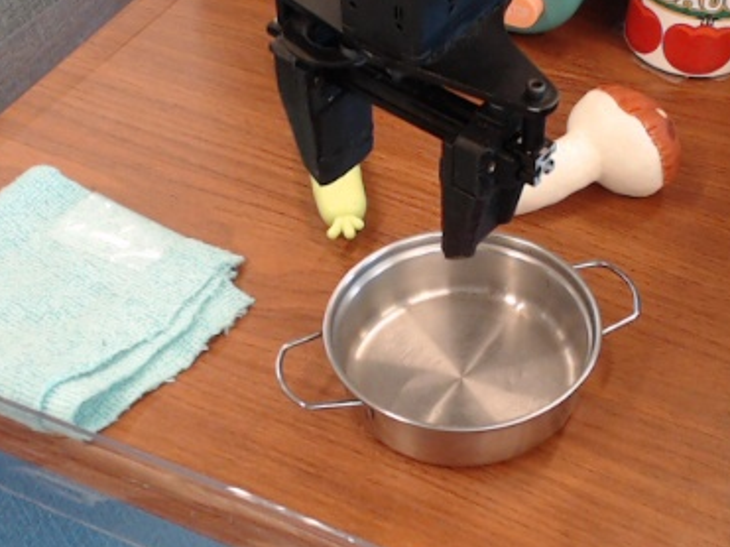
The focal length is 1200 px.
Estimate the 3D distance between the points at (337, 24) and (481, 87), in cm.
4.8
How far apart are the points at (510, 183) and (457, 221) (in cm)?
2.3
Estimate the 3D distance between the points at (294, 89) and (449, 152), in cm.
6.0
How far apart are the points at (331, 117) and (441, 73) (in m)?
0.064
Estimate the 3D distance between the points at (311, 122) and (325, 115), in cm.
0.6
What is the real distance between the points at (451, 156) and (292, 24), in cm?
6.9
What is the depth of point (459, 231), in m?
0.349
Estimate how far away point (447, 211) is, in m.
0.347
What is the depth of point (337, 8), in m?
0.338
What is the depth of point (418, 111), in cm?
34.2
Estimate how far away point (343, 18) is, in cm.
32.9
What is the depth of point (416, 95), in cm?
34.1
